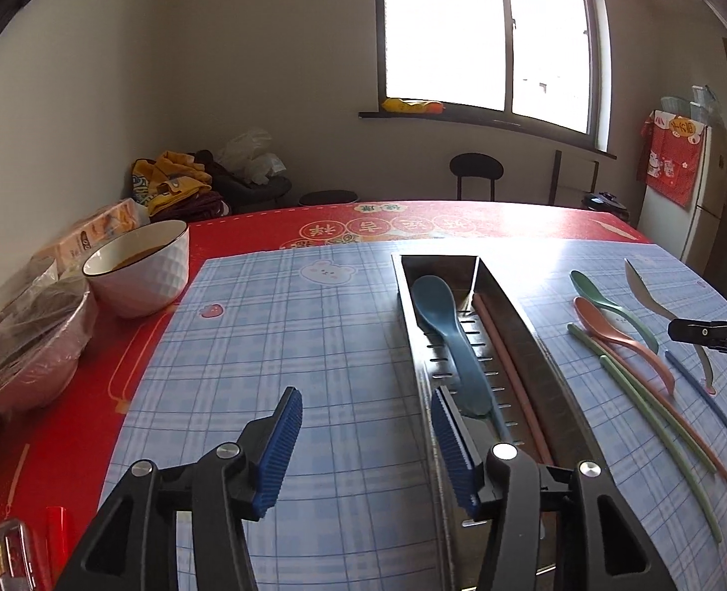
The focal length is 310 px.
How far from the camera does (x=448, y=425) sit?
3.43 inches

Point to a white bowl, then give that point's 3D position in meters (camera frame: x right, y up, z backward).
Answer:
(143, 266), at (-0.220, 0.032, -0.249)

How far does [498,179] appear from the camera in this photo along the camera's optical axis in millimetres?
1320

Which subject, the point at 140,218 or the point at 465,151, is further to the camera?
the point at 465,151

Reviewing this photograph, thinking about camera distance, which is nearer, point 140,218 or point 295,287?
point 295,287

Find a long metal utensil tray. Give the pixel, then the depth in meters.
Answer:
(521, 321), 0.210 meters

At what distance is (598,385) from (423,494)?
0.175 m

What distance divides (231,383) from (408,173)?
4.073 feet

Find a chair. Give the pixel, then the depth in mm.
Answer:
(477, 171), 1207 mm

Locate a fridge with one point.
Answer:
(701,206)

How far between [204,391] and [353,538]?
0.503 ft

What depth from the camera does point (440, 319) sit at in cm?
25.9

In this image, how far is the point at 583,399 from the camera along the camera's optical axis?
18.4cm

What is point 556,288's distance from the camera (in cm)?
32.2

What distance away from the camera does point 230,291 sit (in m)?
0.327

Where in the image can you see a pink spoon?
(616, 336)

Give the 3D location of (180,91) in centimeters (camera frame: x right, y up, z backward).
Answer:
(-75.0, 86.0, -89.1)

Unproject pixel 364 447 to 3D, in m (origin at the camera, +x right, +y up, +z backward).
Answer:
(0.001, -0.091, -0.170)

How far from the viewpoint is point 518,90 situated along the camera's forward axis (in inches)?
47.64

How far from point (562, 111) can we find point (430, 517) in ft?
6.596

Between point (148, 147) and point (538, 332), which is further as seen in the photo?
point (148, 147)

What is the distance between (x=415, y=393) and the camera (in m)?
0.204

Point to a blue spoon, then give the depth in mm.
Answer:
(447, 331), 247 mm
